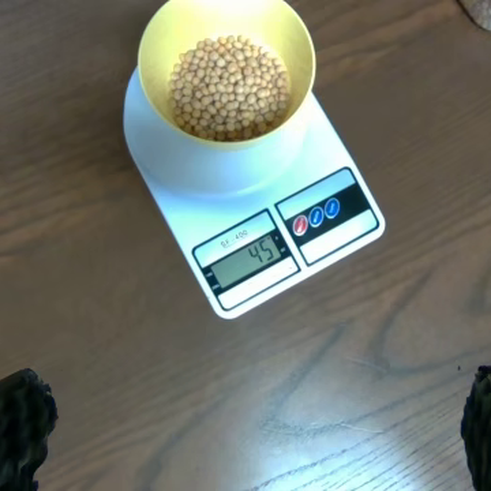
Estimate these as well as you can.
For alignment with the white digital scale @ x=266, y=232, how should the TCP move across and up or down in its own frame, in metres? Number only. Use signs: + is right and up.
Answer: (0.003, -0.069)
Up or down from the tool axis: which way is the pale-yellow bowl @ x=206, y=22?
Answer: up
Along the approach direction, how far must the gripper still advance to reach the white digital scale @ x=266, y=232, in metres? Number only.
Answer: 0.242
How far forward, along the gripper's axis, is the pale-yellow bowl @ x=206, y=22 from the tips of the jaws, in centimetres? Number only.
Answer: 29.7
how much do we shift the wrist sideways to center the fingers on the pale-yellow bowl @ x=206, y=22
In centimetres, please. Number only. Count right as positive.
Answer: -4.2
